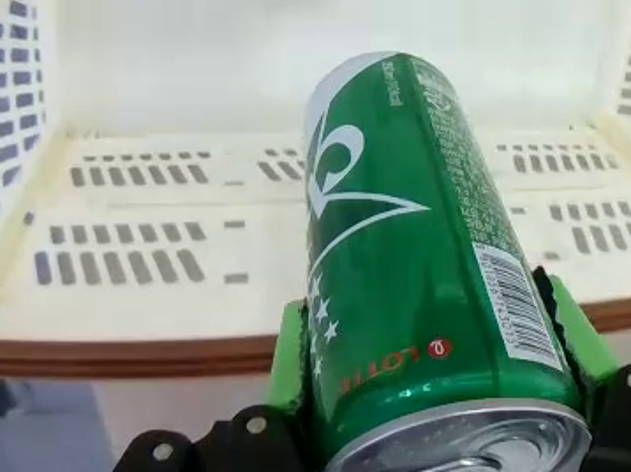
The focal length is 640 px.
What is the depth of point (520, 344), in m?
0.118
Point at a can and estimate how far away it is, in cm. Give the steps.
Pixel: (422, 263)
Edge pixels: (308, 317), (527, 266)
Span in the image = sqrt((527 - 308)^2 + (317 - 266)^2) = 225 px
Physical span: about 5.1 cm
Distance = focal length * physical span / span in the image = 640 * 5.1 / 225 = 14.5 cm
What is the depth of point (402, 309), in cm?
12.5
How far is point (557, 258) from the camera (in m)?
0.298
